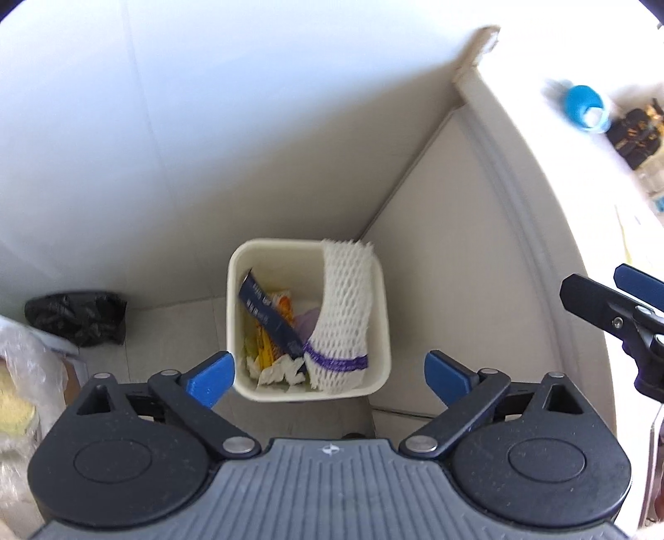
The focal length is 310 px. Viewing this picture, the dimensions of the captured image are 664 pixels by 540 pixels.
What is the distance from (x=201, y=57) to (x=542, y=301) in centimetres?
37.9

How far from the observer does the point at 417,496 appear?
4.4cm

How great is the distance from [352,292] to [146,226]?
32.1cm

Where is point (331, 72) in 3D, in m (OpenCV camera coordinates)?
(0.001, -0.195, 0.238)

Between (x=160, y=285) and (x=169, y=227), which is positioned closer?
(x=169, y=227)

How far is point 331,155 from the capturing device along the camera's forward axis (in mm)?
368

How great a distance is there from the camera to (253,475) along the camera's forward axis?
0.166ft

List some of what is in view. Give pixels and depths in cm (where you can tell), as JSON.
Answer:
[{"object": "white foam net", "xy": [342, 316]}, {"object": "cream trash bin", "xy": [375, 332], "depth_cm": 42.4}, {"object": "dark blue wrapper", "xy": [269, 320], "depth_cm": 50.8}]

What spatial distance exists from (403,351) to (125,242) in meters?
0.525

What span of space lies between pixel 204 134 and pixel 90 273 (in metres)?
0.413

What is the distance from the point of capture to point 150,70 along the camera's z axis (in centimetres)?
17.6

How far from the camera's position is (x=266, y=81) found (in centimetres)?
23.2

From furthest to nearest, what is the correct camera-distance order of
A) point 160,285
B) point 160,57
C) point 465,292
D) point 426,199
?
1. point 160,285
2. point 426,199
3. point 465,292
4. point 160,57

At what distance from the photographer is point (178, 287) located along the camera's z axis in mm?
657

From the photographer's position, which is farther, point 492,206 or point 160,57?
point 492,206

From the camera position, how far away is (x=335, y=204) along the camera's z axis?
0.488 metres

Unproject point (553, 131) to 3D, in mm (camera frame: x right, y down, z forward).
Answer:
(253, -167, 245)

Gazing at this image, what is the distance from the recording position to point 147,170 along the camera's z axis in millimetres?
289
